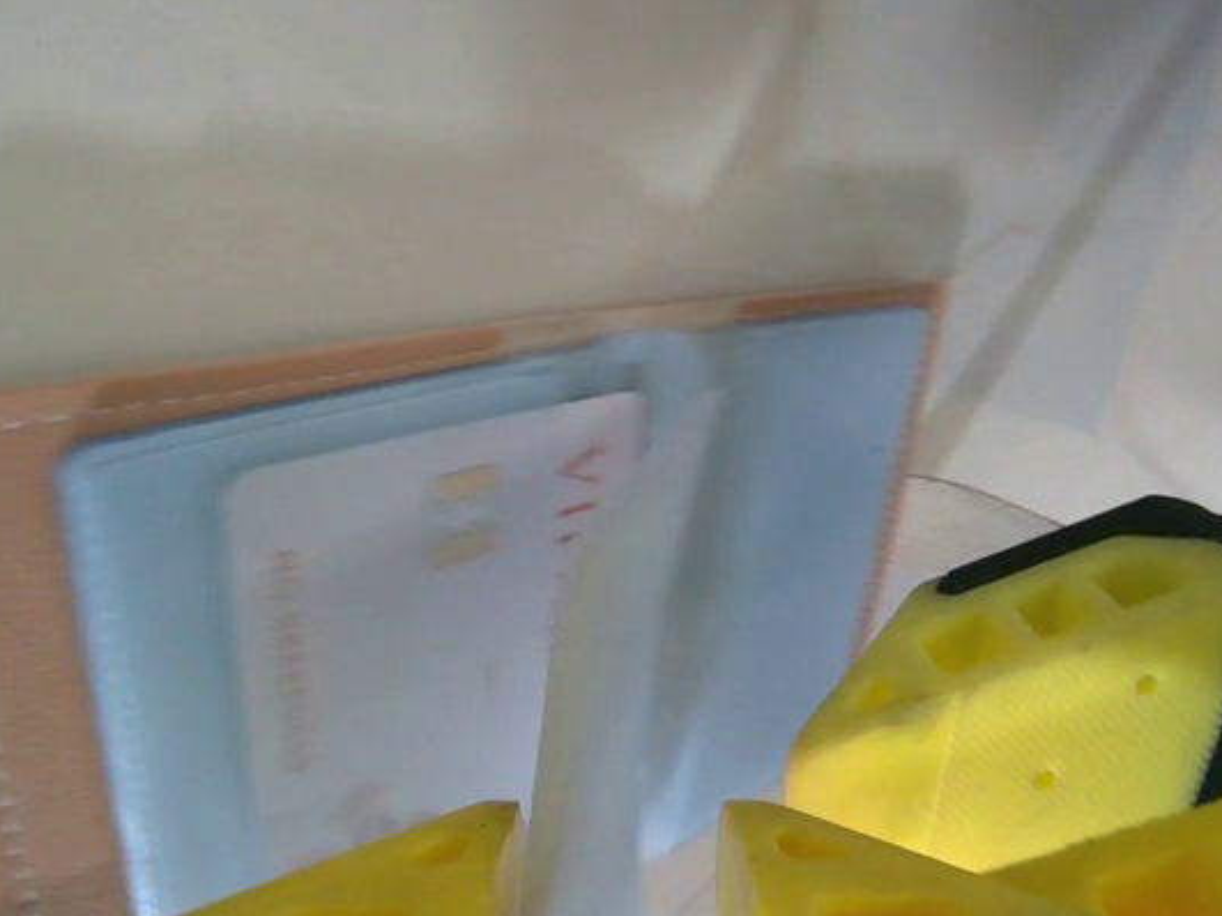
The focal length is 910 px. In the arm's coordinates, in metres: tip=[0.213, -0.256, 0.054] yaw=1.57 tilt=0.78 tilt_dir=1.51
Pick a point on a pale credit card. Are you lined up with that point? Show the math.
Pale credit card: at (399, 567)
Spot straight below the gripper: (441, 705)
Gap right in the image ≈ -0.003 m
Gap up in the image ≈ 0.022 m
Image right, in the arm's axes = (cos(yaw), sin(yaw)) = (cos(1.57), sin(1.57)) = (0.001, 1.000)
Image up, in the arm's axes = (-sin(yaw), cos(yaw)) = (-1.000, 0.001)
Move = gap right × image right + gap up × image up = -0.003 × (0.001, 1.000) + 0.022 × (-1.000, 0.001) = (-0.022, -0.003) m
Goal = tip + move = (0.213, -0.256) + (-0.022, -0.003) = (0.191, -0.259) m
Distance to move = √((-0.022)² + (-0.003)²) = 0.022 m
Lined up (within 0.02 m)? 0.022 ≥ 0.02, so no
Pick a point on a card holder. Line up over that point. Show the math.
Card holder: at (818, 371)
Spot straight below the gripper: (441, 705)
Gap right in the image ≈ 0.077 m
Gap up in the image ≈ 0.024 m
Image right, in the arm's axes = (cos(yaw), sin(yaw)) = (cos(1.57), sin(1.57)) = (0.001, 1.000)
Image up, in the arm's axes = (-sin(yaw), cos(yaw)) = (-1.000, 0.001)
Move = gap right × image right + gap up × image up = 0.077 × (0.001, 1.000) + 0.024 × (-1.000, 0.001) = (-0.024, 0.077) m
Goal = tip + move = (0.213, -0.256) + (-0.024, 0.077) = (0.189, -0.179) m
Distance to move = √((-0.024)² + 0.077²) = 0.081 m
Lined up to begin with (within 0.02 m)? 0.081 ≥ 0.02, so no
